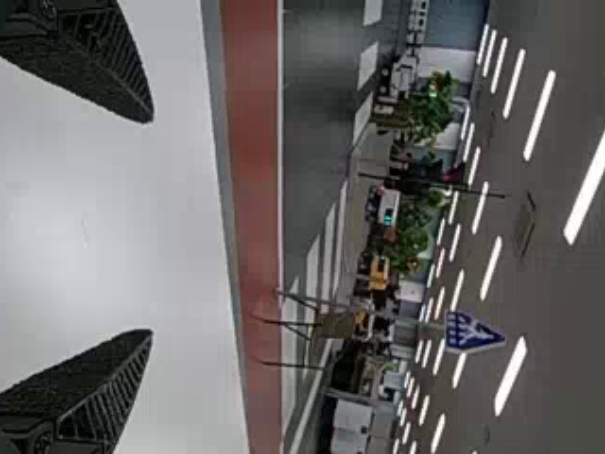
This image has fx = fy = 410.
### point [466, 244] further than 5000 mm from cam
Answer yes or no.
yes

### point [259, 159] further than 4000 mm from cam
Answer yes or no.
no

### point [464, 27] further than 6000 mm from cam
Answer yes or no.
yes

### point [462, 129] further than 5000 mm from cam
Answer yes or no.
yes

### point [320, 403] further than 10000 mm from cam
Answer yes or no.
no

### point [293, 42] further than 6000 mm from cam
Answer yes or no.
no

